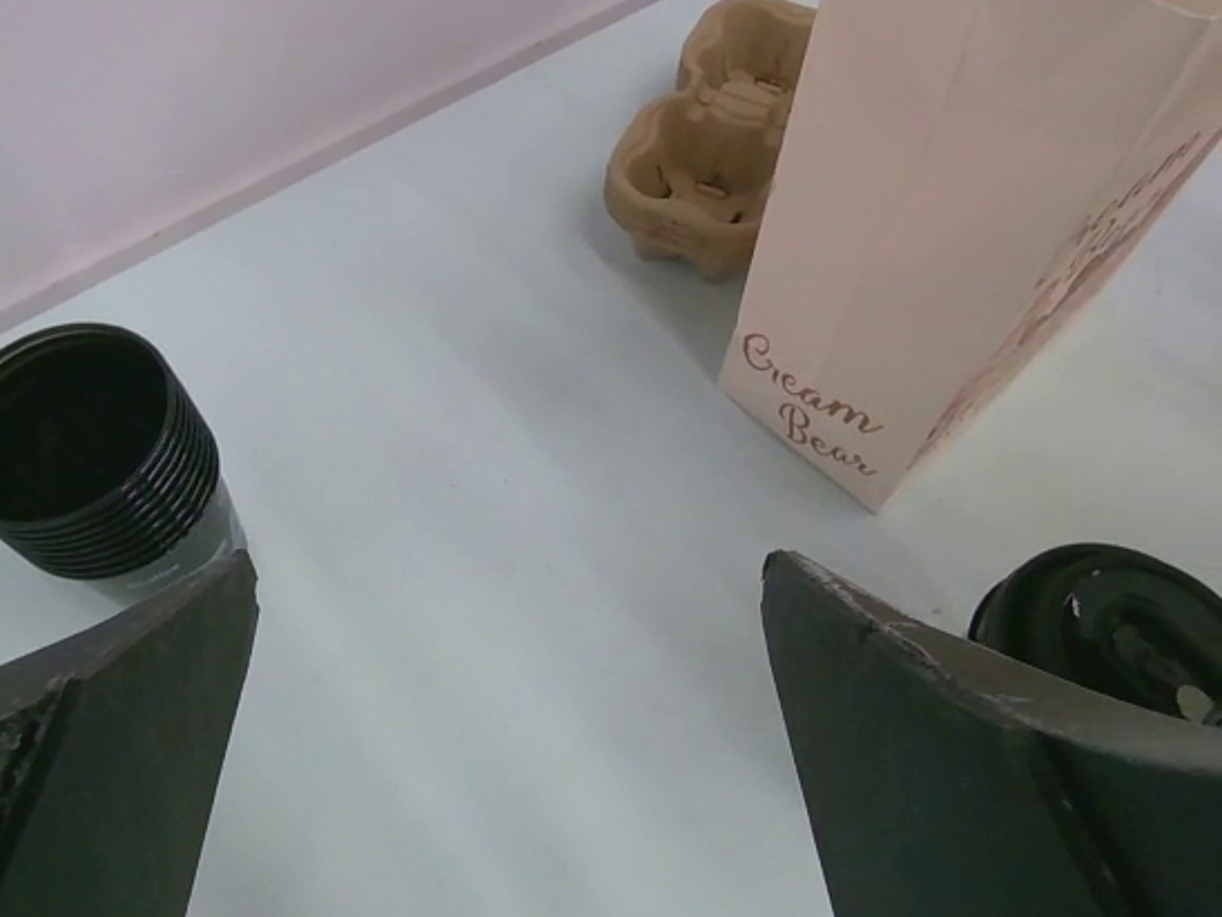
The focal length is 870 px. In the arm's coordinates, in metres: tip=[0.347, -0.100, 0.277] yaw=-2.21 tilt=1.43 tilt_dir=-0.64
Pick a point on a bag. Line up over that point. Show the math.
Bag: at (953, 224)
Going straight down, the gripper lands at: (539, 835)
Offset right in the image ≈ 0.154 m
Offset up in the image ≈ 0.172 m
Image right, in the arm's axes = (cos(yaw), sin(yaw)) = (cos(-2.21), sin(-2.21)) = (-0.597, -0.803)
Image up, in the arm's axes = (-sin(yaw), cos(yaw)) = (0.803, -0.597)
Move = offset right * image right + offset up * image up = 0.154 * (-0.597, -0.803) + 0.172 * (0.803, -0.597) = (0.046, -0.226) m
Goal = tip + move = (0.347, -0.100) + (0.046, -0.226) = (0.393, -0.326) m
Distance to move = sqrt(0.046^2 + (-0.226)^2) = 0.231 m
Lined up before the move (within 0.02 m)? 0.231 >= 0.02, so no
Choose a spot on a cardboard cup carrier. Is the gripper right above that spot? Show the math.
Cardboard cup carrier: at (710, 123)
Going straight down, the gripper lands at: (539, 835)
Offset right in the image ≈ 0.110 m
Offset up in the image ≈ 0.380 m
Image right, in the arm's axes = (cos(yaw), sin(yaw)) = (cos(-2.21), sin(-2.21)) = (-0.597, -0.803)
Image up, in the arm's axes = (-sin(yaw), cos(yaw)) = (0.803, -0.597)
Move = offset right * image right + offset up * image up = 0.110 * (-0.597, -0.803) + 0.380 * (0.803, -0.597) = (0.239, -0.315) m
Goal = tip + move = (0.347, -0.100) + (0.239, -0.315) = (0.586, -0.415) m
Distance to move = sqrt(0.239^2 + (-0.315)^2) = 0.395 m
Lined up (within 0.02 m)? 0.395 >= 0.02, so no
